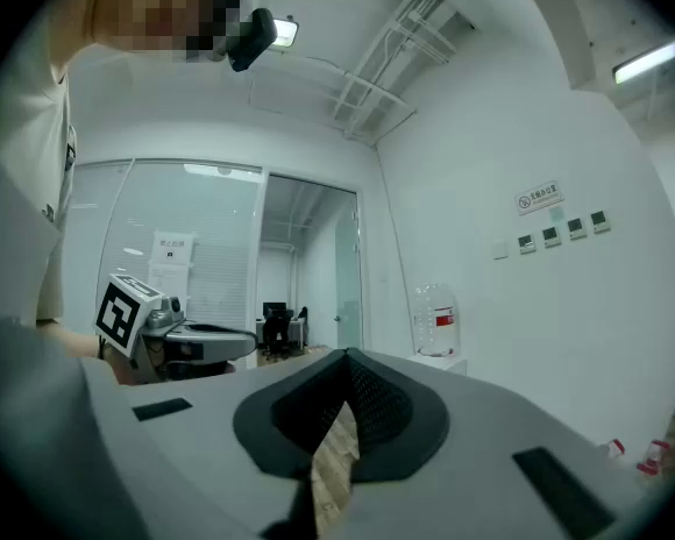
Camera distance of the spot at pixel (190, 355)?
Roughly 0.15 m.
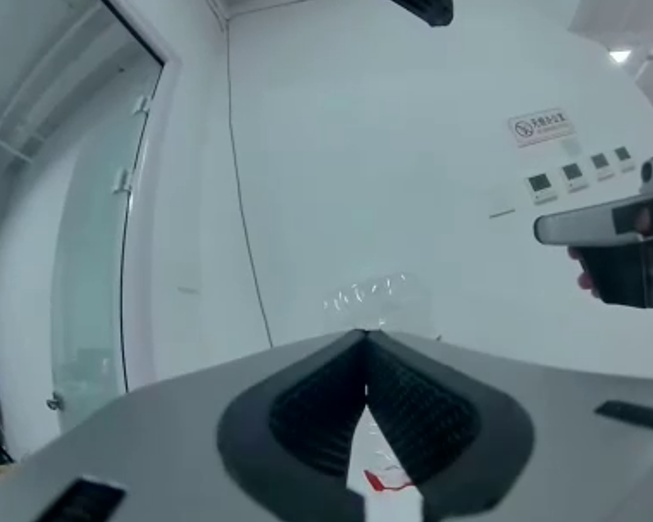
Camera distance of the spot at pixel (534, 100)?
Roughly 0.65 m.
